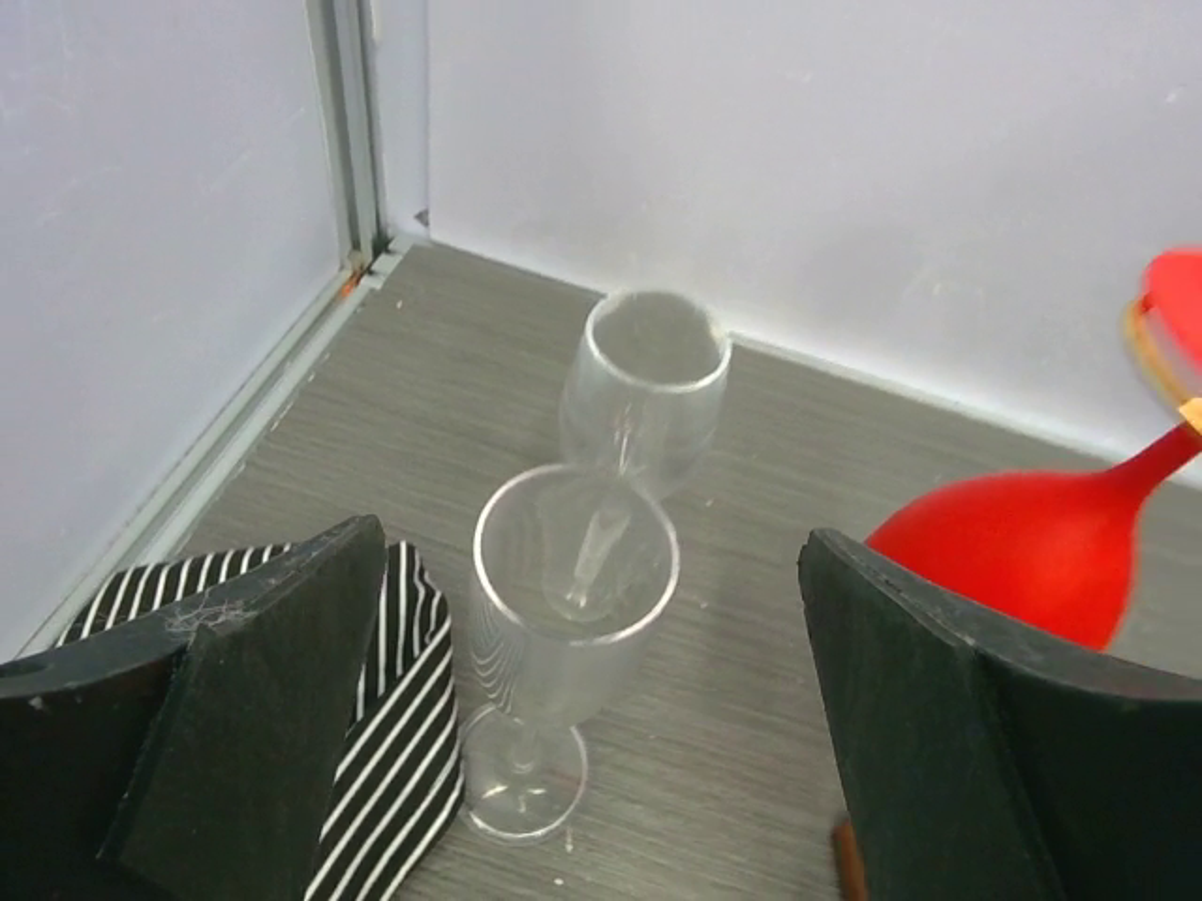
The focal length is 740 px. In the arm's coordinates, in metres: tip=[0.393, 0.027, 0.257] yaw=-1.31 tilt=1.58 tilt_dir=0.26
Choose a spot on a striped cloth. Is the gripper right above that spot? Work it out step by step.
Striped cloth: pixel (399, 783)
Spot straight below the gripper: (509, 829)
Offset right in the image ≈ -0.050 m
Offset up in the image ≈ 0.010 m
Image right, in the arm's axes = (cos(yaw), sin(yaw)) = (cos(-1.31), sin(-1.31)) = (0.258, -0.966)
Image up, in the arm's axes = (-sin(yaw), cos(yaw)) = (0.966, 0.258)
Move = offset right · image right + offset up · image up = -0.050 · (0.258, -0.966) + 0.010 · (0.966, 0.258) = (-0.003, 0.051) m
Goal = tip + move = (0.393, 0.027) + (-0.003, 0.051) = (0.390, 0.078) m
Distance to move = √((-0.003)² + 0.051²) = 0.051 m
Lined up (within 0.02 m)? 0.051 ≥ 0.02, so no
